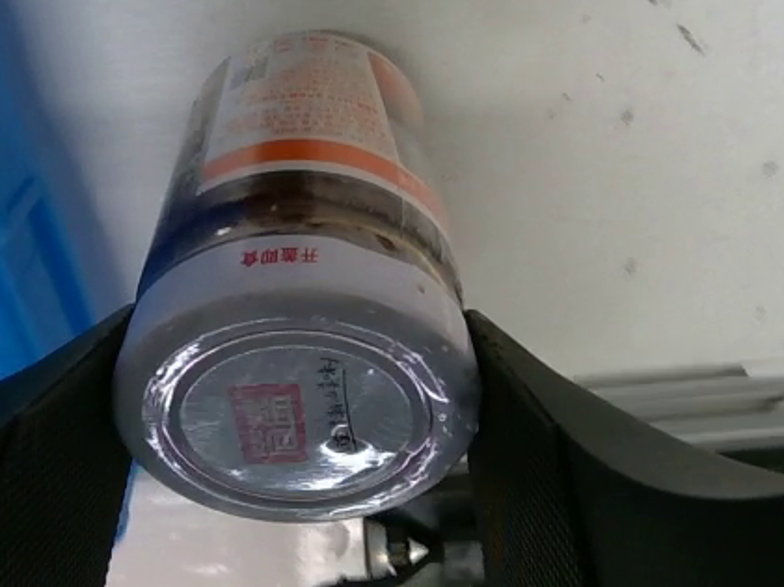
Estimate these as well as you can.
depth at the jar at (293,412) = 11.6 cm
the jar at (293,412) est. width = 5.3 cm
